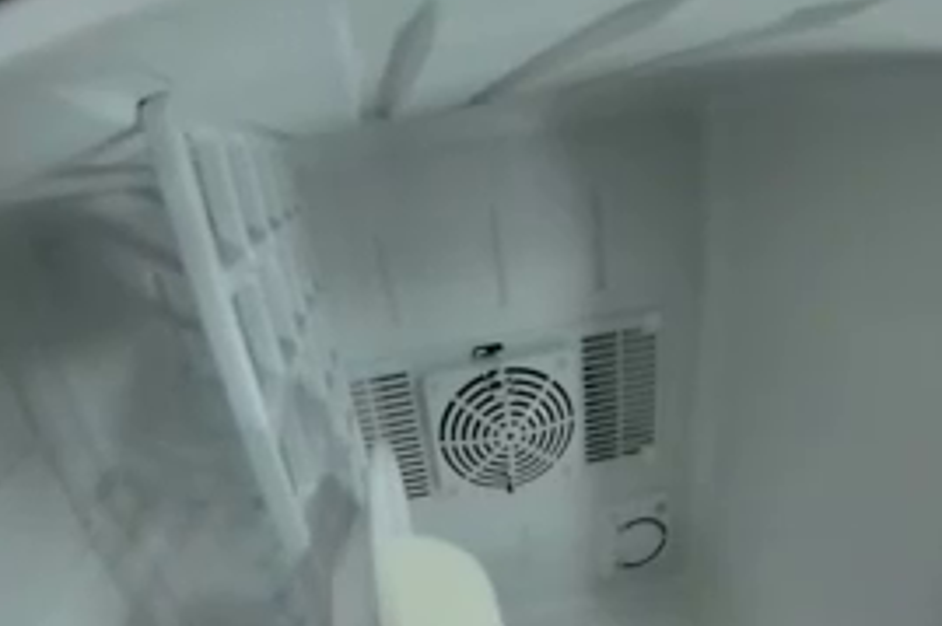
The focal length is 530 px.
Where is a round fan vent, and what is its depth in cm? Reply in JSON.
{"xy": [509, 424], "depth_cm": 29.6}
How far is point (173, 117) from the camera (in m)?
0.086
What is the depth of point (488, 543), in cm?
34.6
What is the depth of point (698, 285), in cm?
27.8
